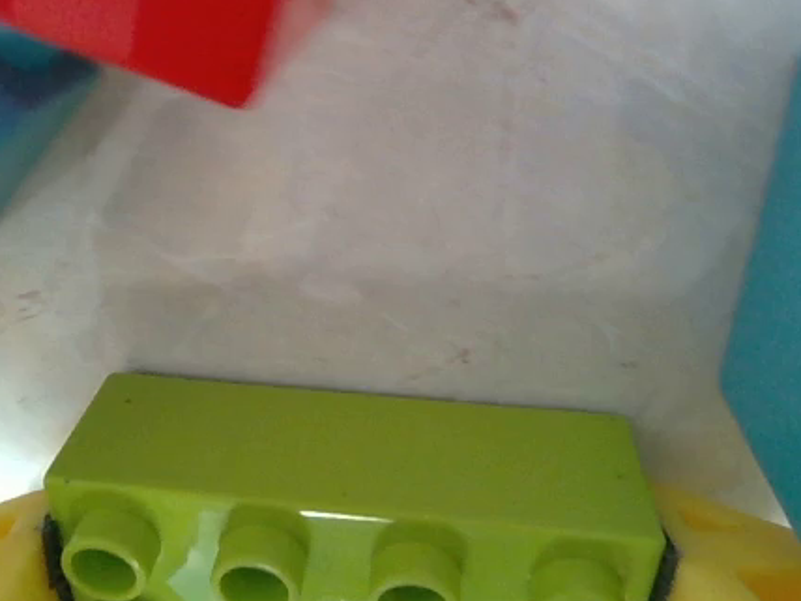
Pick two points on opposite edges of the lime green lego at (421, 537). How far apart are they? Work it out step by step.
True size ≈ 6.0 cm
Edge pixels: (64, 537), (663, 537)
Apparent size = 663 − 64 = 599 px
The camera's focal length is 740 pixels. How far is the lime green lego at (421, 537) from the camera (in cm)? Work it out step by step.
Distance from the camera = focal length × true size ÷ apparent size = 740 × 6.0 ÷ 599 = 7.4 cm
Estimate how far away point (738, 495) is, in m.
0.09
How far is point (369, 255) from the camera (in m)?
0.08
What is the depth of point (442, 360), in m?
0.09
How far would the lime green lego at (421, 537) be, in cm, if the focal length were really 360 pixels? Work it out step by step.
Distance from the camera = focal length × true size ÷ apparent size = 360 × 6.0 ÷ 599 = 3.6 cm
